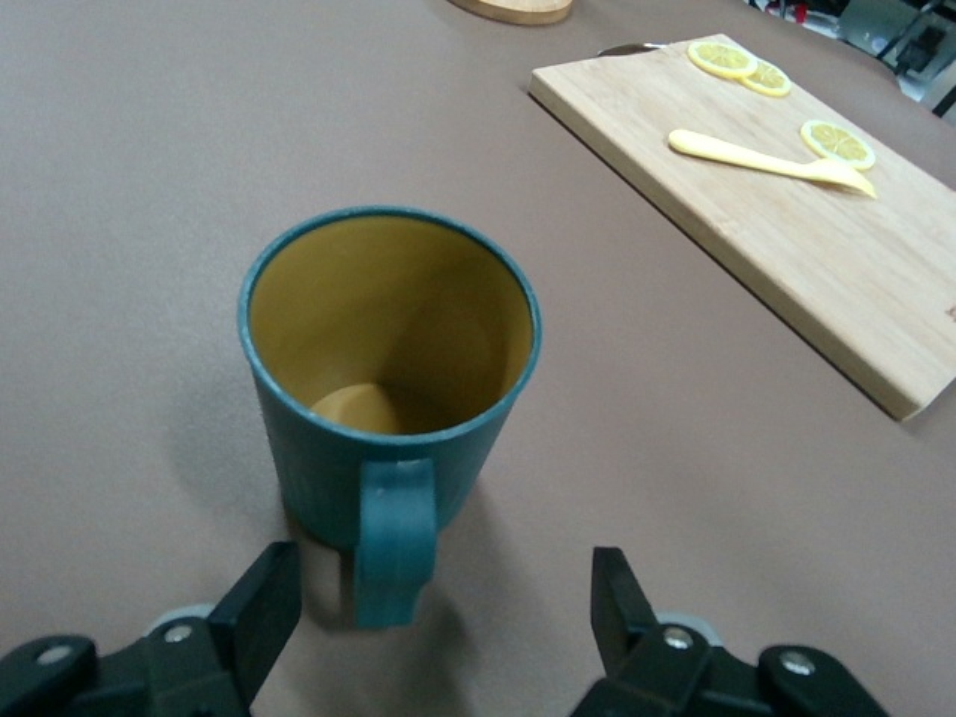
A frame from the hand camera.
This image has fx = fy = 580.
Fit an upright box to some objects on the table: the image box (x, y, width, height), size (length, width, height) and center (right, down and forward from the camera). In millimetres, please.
- blue mug: [238, 206, 303, 421]; [100, 80, 97]; [-35, 21, 190] mm

